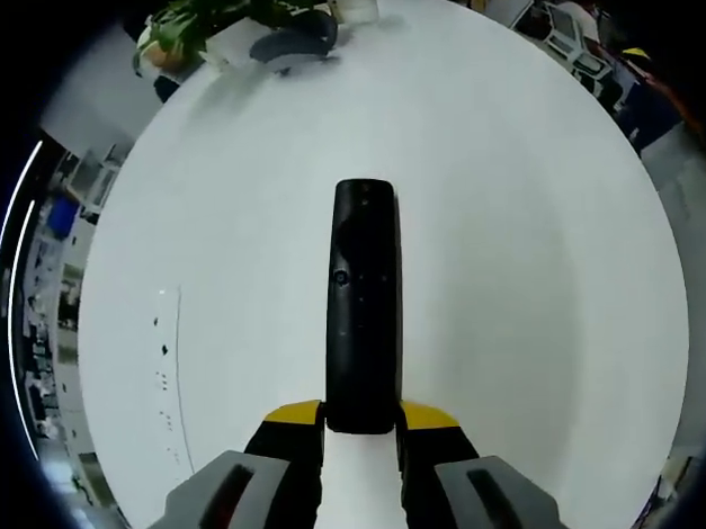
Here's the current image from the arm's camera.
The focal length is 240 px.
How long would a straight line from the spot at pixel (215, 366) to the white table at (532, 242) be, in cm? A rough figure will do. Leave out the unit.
26

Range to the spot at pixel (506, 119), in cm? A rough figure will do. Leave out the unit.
17

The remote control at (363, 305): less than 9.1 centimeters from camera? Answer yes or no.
no

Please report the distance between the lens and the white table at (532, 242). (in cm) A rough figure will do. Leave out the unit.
13

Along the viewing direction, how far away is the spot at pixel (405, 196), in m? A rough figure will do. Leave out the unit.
0.16

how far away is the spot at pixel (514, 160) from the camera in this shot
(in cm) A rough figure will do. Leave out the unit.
15

